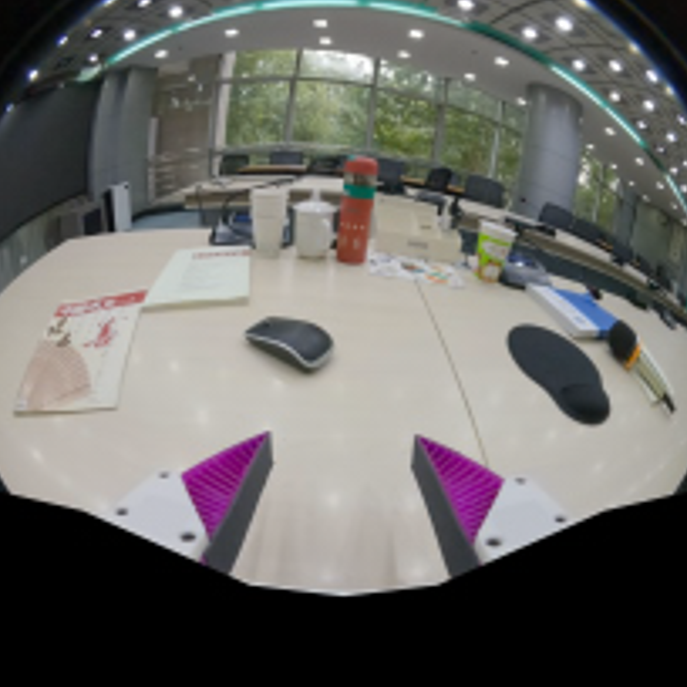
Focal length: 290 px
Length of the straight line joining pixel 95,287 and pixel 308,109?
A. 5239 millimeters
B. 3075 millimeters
A.

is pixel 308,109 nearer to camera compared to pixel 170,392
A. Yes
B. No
B.

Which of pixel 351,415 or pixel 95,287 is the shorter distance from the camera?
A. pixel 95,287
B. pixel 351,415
B.

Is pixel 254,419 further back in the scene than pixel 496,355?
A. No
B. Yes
A.

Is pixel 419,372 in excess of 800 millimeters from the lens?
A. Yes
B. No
B.

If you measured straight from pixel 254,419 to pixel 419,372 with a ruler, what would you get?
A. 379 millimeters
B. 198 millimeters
B.

